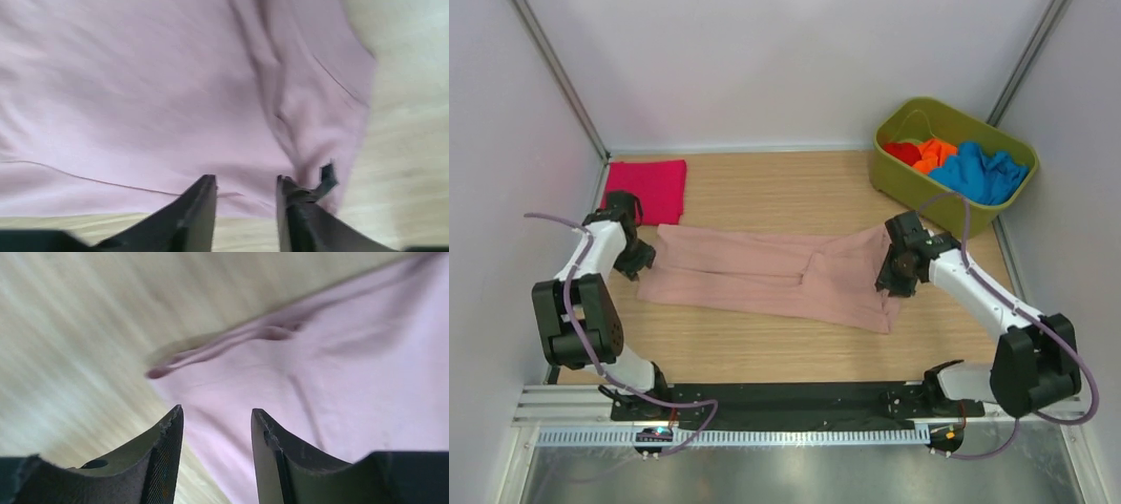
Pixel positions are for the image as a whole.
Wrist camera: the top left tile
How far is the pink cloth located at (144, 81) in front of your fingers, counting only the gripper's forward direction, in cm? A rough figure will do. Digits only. 8
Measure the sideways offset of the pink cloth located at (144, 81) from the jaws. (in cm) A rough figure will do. left 6
